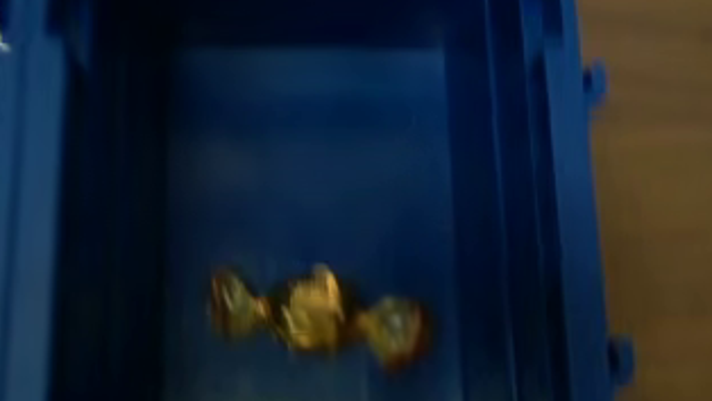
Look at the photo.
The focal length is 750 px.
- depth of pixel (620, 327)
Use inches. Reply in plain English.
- Looking through the camera, pixel (620, 327) is about 8.3 inches away.
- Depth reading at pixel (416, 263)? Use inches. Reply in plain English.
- Along the camera's viewing axis, pixel (416, 263) is 8.0 inches out.
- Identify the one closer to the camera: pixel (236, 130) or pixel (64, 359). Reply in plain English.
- Between pixel (236, 130) and pixel (64, 359), the one more in the foreground is pixel (64, 359).
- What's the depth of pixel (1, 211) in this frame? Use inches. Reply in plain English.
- From where the picture was taken, pixel (1, 211) is about 4.8 inches away.
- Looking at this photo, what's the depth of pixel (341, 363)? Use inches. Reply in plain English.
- Relative to the camera, pixel (341, 363) sits at a depth of 7.7 inches.
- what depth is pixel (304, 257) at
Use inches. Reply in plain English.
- Seen from the camera, pixel (304, 257) lies at a depth of 8.0 inches.
